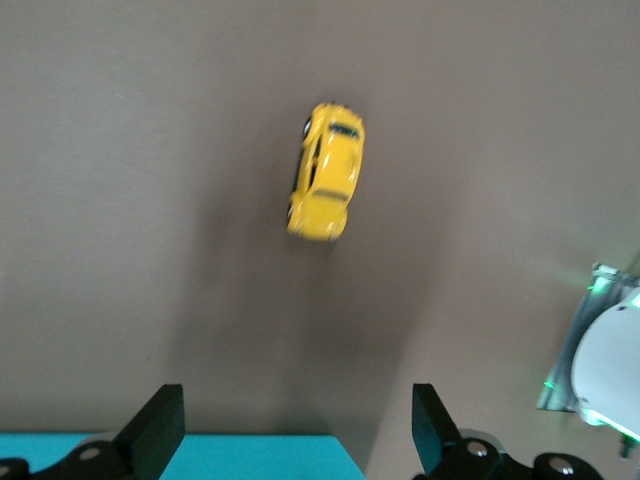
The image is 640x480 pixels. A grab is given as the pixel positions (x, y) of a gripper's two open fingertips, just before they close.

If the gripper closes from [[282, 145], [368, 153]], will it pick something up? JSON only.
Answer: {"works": true}

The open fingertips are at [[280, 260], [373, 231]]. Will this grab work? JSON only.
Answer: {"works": false, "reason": "slips"}

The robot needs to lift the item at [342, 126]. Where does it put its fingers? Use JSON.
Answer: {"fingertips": [[280, 151], [359, 190]]}

